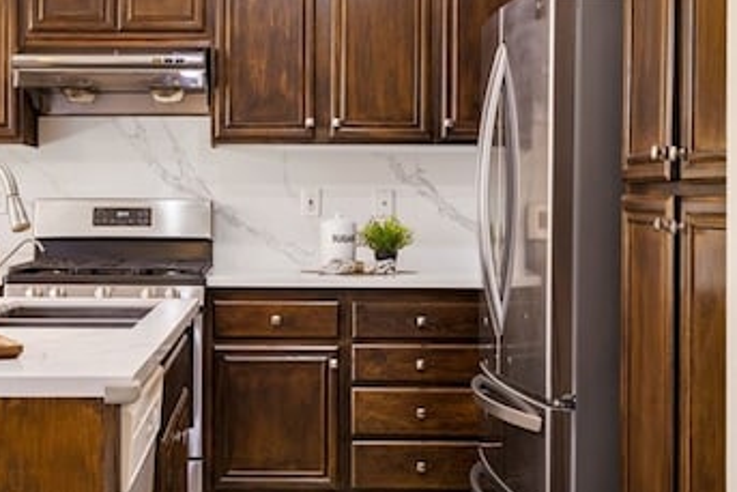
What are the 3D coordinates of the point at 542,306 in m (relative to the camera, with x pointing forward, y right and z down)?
(2.66, 0.46, 0.16)

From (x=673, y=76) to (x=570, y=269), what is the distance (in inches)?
26.6

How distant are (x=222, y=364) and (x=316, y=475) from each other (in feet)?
1.92

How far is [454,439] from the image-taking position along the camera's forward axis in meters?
3.95

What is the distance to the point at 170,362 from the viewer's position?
7.38ft

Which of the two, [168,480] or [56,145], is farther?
[56,145]

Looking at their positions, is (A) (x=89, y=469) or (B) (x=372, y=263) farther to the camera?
(B) (x=372, y=263)

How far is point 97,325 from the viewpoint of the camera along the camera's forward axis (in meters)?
2.41

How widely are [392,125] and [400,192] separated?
0.43m

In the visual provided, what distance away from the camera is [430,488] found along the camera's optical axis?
3.94 meters

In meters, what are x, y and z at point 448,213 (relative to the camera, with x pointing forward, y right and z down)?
(4.49, 0.36, -0.15)

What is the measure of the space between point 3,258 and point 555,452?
270cm

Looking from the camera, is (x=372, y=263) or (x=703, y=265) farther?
(x=372, y=263)

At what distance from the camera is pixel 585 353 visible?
263 centimetres

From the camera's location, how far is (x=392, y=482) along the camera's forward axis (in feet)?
12.9

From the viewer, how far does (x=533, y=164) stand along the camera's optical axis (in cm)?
271

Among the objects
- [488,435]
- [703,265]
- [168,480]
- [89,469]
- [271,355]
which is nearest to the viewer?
[89,469]

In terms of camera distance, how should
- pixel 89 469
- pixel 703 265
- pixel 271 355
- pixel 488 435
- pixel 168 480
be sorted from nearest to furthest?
1. pixel 89 469
2. pixel 703 265
3. pixel 168 480
4. pixel 488 435
5. pixel 271 355

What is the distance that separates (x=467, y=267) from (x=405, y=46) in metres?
1.07

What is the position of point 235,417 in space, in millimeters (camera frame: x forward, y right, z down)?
(3847, -535, 687)

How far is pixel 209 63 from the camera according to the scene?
399cm

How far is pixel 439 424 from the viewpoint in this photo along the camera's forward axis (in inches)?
155

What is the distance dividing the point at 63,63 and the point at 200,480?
1774mm
